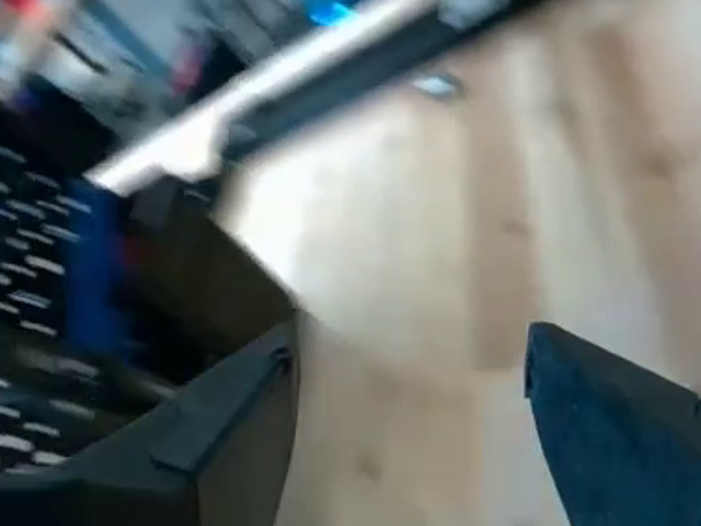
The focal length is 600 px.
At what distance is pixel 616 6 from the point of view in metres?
0.441

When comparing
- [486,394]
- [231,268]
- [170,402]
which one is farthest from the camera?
[231,268]

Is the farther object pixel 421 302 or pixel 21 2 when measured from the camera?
pixel 21 2

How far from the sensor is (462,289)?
1.244 ft

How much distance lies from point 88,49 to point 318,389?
4003 millimetres

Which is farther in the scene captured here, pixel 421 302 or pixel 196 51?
pixel 196 51

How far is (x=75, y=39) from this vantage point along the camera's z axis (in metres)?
3.740

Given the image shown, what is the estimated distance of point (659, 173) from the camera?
338 mm

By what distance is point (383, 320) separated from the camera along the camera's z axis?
1.326ft

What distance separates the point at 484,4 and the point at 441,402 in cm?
35.4

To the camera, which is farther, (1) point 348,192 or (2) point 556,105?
(1) point 348,192

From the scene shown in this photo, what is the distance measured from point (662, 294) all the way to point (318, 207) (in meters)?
0.302

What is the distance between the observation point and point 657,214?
324mm

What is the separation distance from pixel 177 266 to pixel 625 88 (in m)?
0.307

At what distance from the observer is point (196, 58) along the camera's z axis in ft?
8.040

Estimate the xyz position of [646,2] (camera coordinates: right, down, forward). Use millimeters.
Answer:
(215, -189, 424)

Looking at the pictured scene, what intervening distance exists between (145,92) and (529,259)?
3.840 metres

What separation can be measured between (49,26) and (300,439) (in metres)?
3.282

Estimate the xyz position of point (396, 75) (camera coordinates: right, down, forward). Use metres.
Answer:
(0.044, -0.178, 0.566)

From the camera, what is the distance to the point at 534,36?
48.1cm

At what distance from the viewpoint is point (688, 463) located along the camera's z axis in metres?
0.062

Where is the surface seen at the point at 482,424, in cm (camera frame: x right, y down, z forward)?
(7.0, 8.5, 31.9)

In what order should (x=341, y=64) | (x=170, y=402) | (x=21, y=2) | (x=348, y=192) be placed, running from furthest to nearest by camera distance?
(x=21, y=2) → (x=341, y=64) → (x=348, y=192) → (x=170, y=402)
